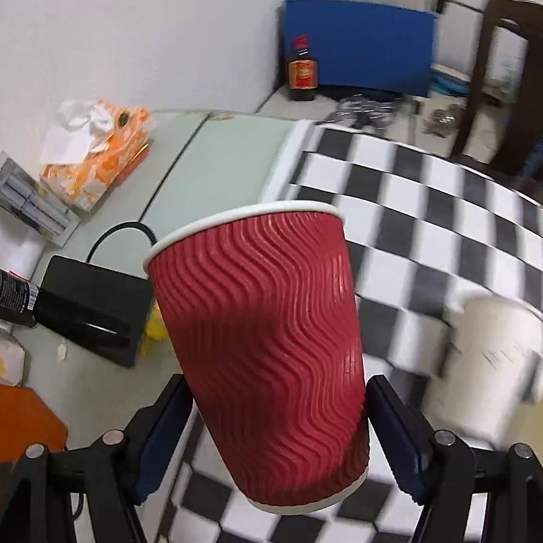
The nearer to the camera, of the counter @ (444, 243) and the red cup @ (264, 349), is the red cup.
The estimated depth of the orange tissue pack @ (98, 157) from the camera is twenty-four centimetres.
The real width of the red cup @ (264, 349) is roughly six centimetres.
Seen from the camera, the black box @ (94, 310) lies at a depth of twenty-two centimetres.
